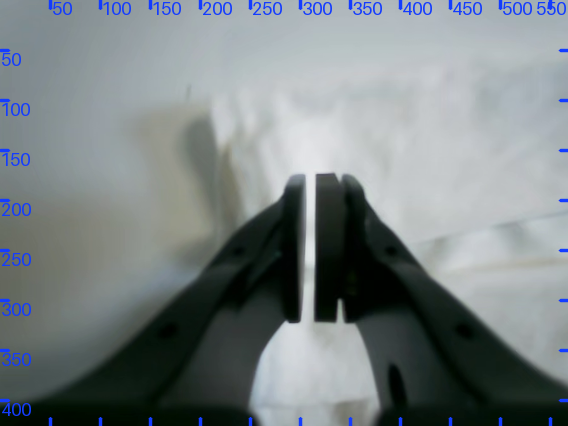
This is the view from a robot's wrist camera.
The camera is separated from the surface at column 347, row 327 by 6 inches.
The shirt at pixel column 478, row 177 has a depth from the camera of 6 inches.
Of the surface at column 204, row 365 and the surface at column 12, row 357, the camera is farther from the surface at column 12, row 357.
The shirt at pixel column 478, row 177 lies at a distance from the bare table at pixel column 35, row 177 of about 9 inches.
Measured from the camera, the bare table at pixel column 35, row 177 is 8 inches away.
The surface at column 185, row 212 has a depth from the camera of 7 inches.
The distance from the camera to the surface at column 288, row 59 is 7 inches.
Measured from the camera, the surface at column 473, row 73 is 6 inches away.
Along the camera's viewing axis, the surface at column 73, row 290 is 7 inches out.
